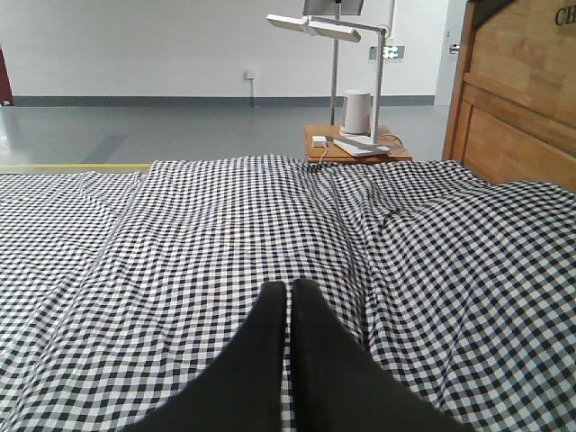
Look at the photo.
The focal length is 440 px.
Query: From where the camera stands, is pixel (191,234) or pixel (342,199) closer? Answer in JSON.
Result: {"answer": "pixel (191,234)"}
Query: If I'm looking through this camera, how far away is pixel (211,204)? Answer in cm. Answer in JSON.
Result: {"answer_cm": 112}
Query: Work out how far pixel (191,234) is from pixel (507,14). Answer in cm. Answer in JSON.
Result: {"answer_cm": 97}
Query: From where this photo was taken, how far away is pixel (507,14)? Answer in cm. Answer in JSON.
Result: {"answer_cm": 115}
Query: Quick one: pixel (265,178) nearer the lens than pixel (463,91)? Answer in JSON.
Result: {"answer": true}
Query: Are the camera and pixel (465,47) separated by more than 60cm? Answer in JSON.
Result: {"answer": true}
